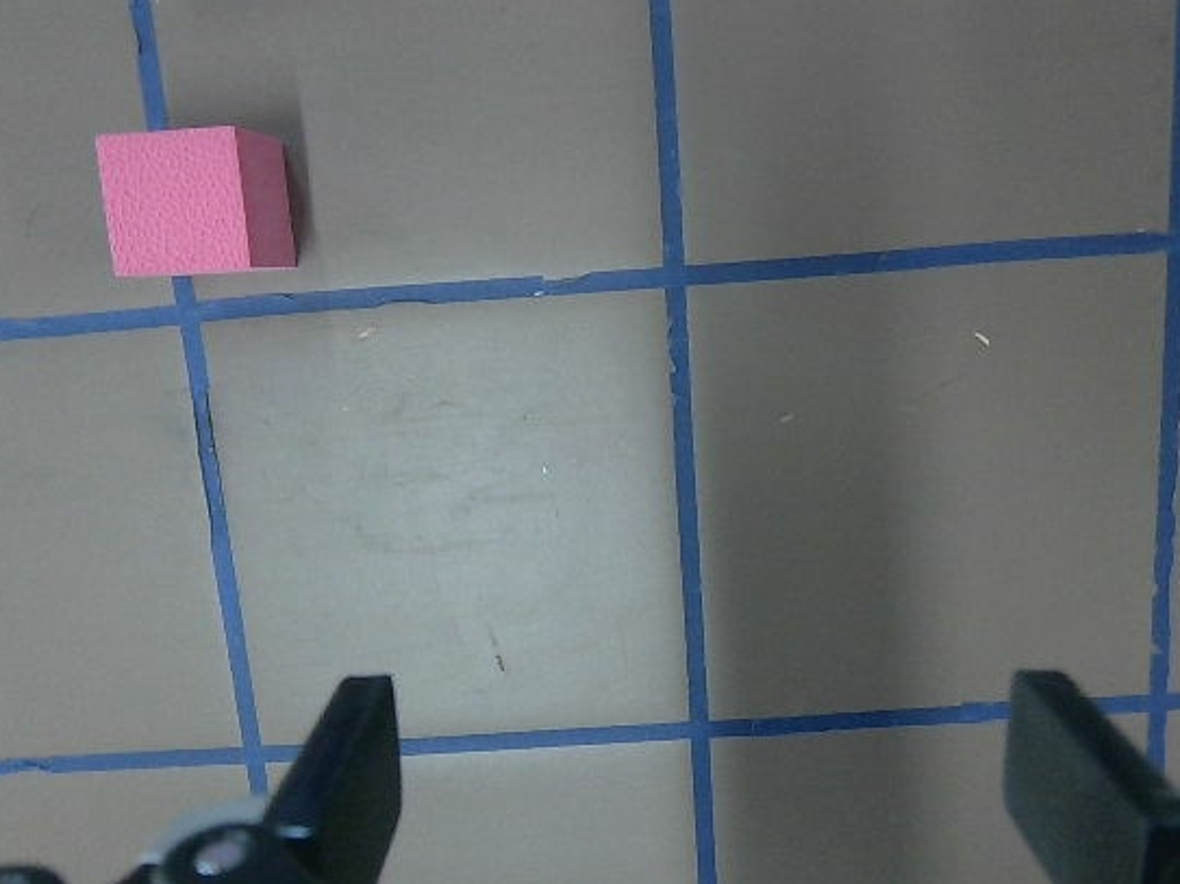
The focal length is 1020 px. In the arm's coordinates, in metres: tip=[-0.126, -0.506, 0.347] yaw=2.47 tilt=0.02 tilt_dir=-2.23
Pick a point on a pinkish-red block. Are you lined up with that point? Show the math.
Pinkish-red block: pixel (192, 196)
Going straight down, the gripper lands at: (668, 392)
Gap right in the picture ≈ -0.202 m
Gap up in the picture ≈ 0.095 m
Picture right, in the arm's axes = (cos(yaw), sin(yaw)) = (cos(2.47), sin(2.47)) = (-0.783, 0.622)
Picture up, in the arm's axes = (-sin(yaw), cos(yaw)) = (-0.622, -0.783)
Move = gap right * picture right + gap up * picture up = -0.202 * (-0.783, 0.622) + 0.095 * (-0.622, -0.783) = (0.099, -0.200) m
Goal = tip + move = (-0.126, -0.506) + (0.099, -0.200) = (-0.027, -0.706) m
Length of the move = sqrt(0.099^2 + (-0.200)^2) = 0.223 m
Lined up (within 0.02 m)? 0.223 >= 0.02, so no
